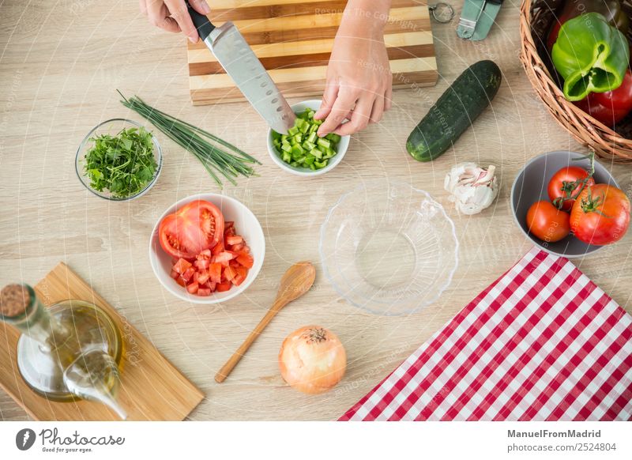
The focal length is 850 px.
The wooden spoon has a depth from the camera of 42 inches.
From where the picture was taken, the cucumber is about 42 inches away.
From the look of it, pixel (596, 327) is 41 inches from the camera.
The glass bowl at (388, 248) appears at a camera distance of 43 inches.
The camera sees the white bowl at (241, 228) at a depth of 42 inches.
From where the picture was taken, the gray bowl with tomato at (539, 192) is about 43 inches away.
In this image, the depth of pixel (344, 79) is roughly 41 inches.
